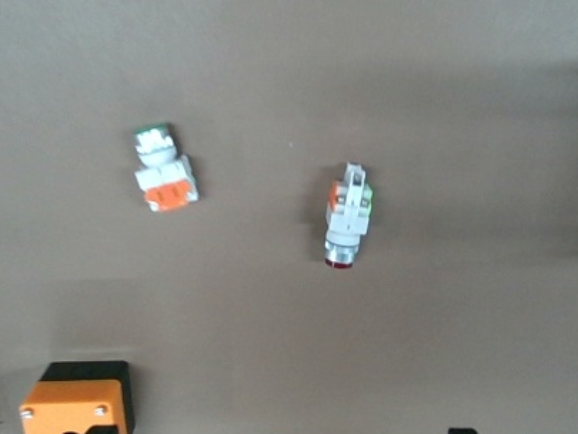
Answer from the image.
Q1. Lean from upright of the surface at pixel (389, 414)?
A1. Approx. 90 deg.

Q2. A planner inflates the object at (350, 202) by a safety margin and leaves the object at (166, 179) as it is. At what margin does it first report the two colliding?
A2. Approx. 10.1 cm.

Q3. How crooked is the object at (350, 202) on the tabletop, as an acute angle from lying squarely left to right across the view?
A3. Approx. 80 deg.

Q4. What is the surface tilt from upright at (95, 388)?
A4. Approx. 3 deg.

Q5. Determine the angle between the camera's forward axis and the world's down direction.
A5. Approx. 17 deg.

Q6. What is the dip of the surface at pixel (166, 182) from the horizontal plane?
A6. Approx. 3 deg.

